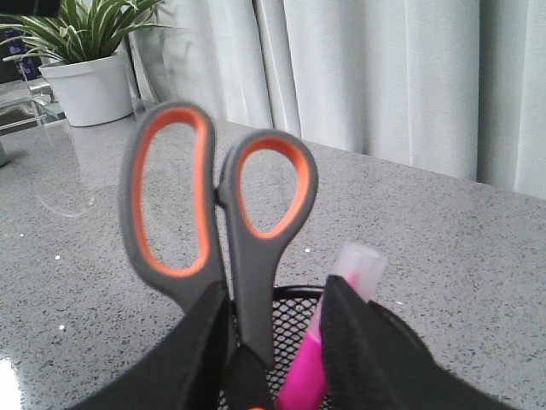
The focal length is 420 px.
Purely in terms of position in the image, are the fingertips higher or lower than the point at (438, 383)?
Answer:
higher
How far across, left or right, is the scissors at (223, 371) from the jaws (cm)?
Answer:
1.3 cm left
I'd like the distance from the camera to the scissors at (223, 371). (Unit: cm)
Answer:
about 9.7 cm
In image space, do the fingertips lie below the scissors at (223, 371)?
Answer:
no
